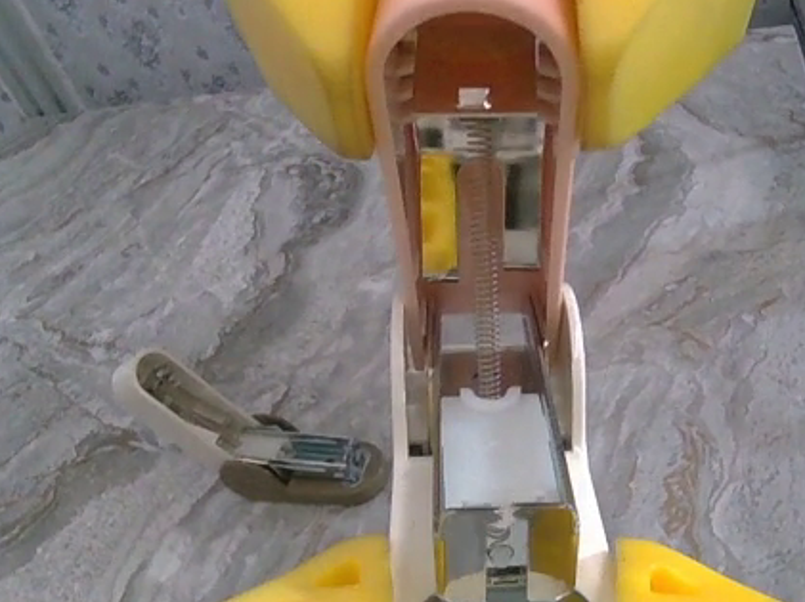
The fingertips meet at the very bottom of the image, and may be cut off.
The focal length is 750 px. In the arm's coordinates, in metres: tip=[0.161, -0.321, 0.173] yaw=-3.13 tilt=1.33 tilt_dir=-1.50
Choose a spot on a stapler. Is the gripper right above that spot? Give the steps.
Stapler: at (484, 427)
Spot straight below the gripper: (503, 594)
Gap right in the picture ≈ 0.004 m
Gap up in the picture ≈ 0.006 m
Picture right, in the arm's axes = (cos(yaw), sin(yaw)) = (cos(-3.13), sin(-3.13)) = (-1.000, -0.012)
Picture up, in the arm's axes = (-sin(yaw), cos(yaw)) = (0.012, -1.000)
Move = gap right * picture right + gap up * picture up = 0.004 * (-1.000, -0.012) + 0.006 * (0.012, -1.000) = (-0.004, -0.006) m
New position = tip + move = (0.161, -0.321) + (-0.004, -0.006) = (0.157, -0.327) m
Distance to move = sqrt((-0.004)^2 + (-0.006)^2) = 0.007 m
Lined up (within 0.02 m)? 0.007 < 0.02, so yes
